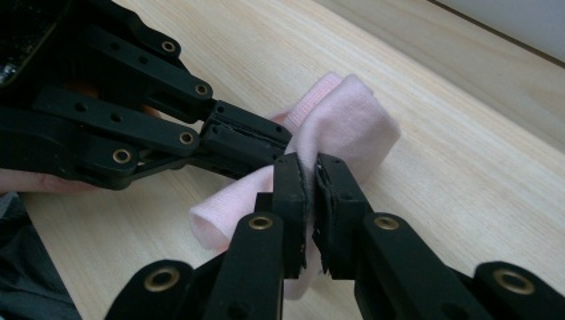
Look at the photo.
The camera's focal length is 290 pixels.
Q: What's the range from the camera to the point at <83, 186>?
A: 108 mm
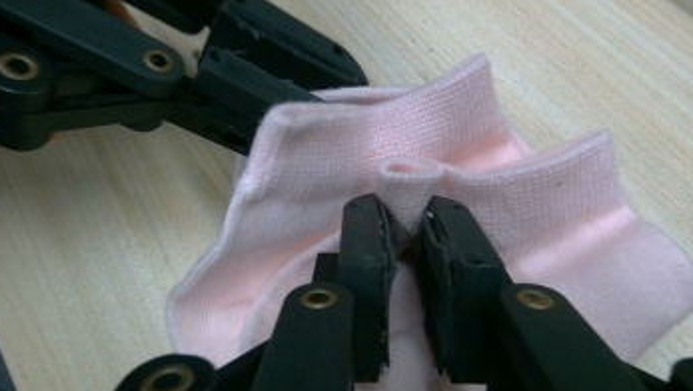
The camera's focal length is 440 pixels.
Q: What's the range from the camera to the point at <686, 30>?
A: 128 mm
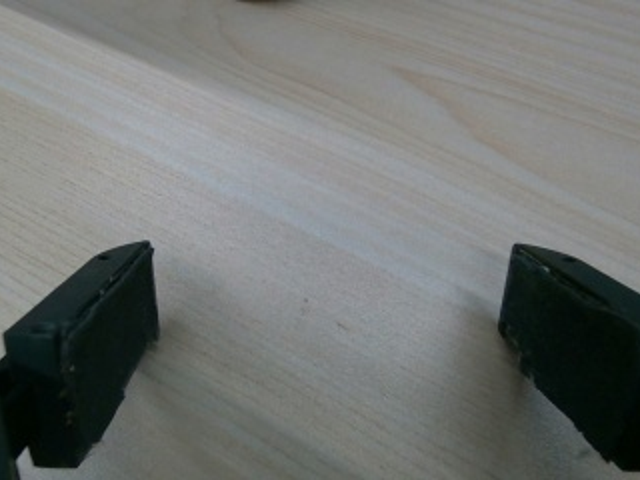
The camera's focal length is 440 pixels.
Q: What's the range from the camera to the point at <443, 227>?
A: 120 mm
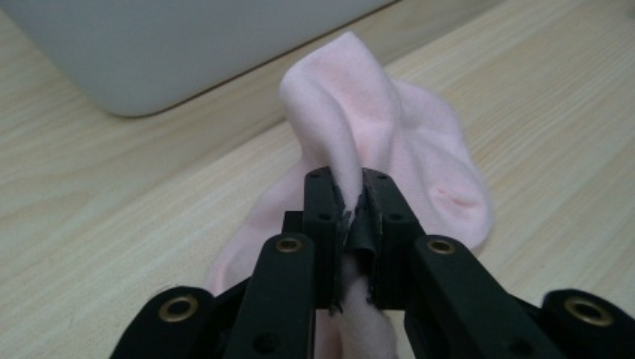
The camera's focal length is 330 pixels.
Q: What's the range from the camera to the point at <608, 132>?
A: 169 mm
